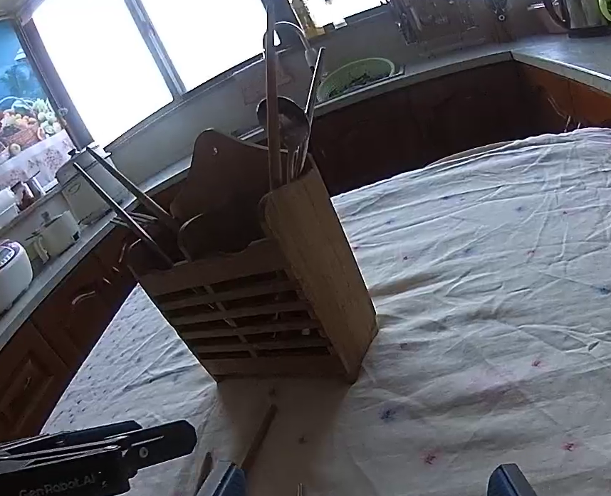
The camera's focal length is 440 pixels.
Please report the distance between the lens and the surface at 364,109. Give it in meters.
about 1.369 m

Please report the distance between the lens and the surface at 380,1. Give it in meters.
about 1.774 m

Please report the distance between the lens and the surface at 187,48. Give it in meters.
about 2.119 m

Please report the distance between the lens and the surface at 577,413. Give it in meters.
about 0.184 m

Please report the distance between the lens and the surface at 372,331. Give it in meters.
about 0.321 m

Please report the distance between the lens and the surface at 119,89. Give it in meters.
about 2.259 m

